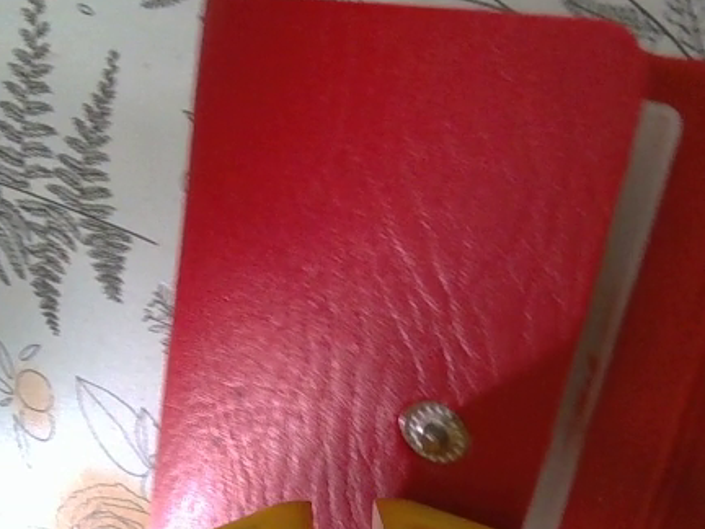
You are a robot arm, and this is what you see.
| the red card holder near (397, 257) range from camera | 0.09 m. |
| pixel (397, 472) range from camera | 0.10 m. |
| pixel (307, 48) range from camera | 0.09 m. |
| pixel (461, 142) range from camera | 0.09 m. |
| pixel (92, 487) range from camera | 0.14 m. |
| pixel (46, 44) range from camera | 0.13 m. |
